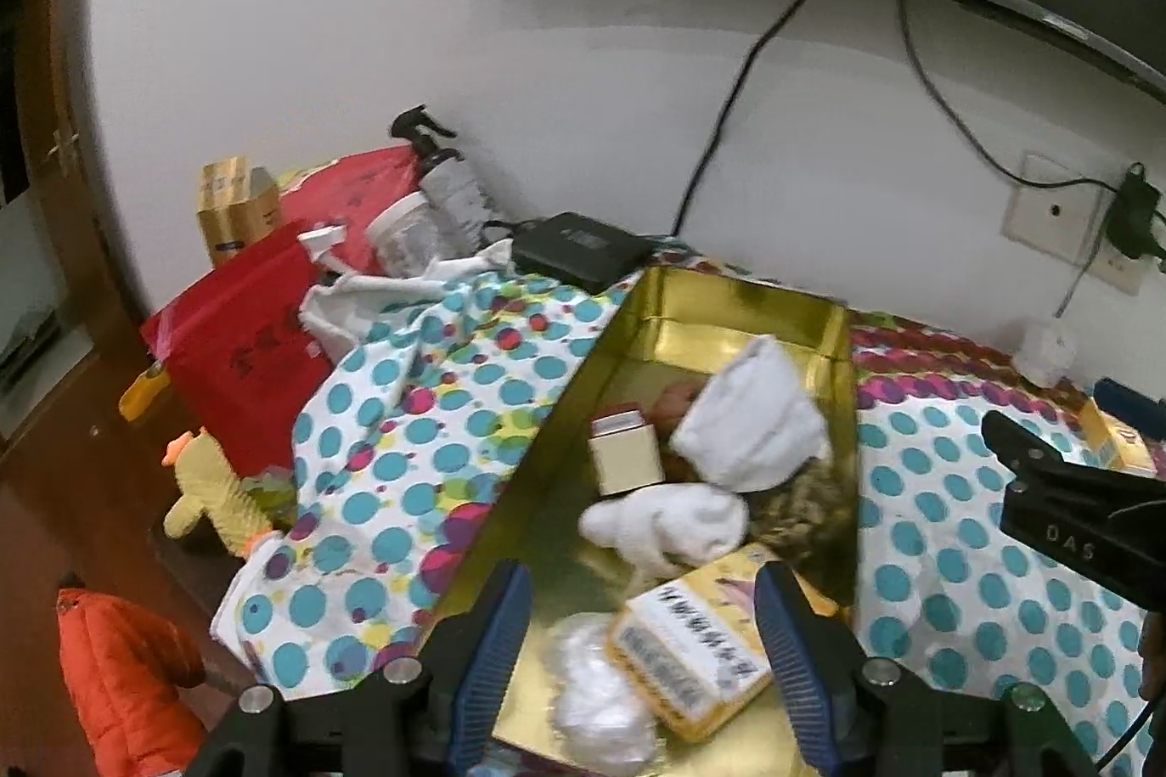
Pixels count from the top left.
I'm wondering whether the small cream box located at <625, 455> is less wide than 5 centimeters. True or false? -> true
which one is more distant the black box located at <578, 247> or the small cream box located at <625, 455> -> black box
The gold tin tray located at <650, 319> and the spray bottle located at <447, 175>: distance in centimeters? Just the number. -> 27.6
distance from camera to the spray bottle in centimeters? Just the number. -> 46.4
Is it the polka-dot cloth or the white plastic wad that's farther from the camera? -> polka-dot cloth
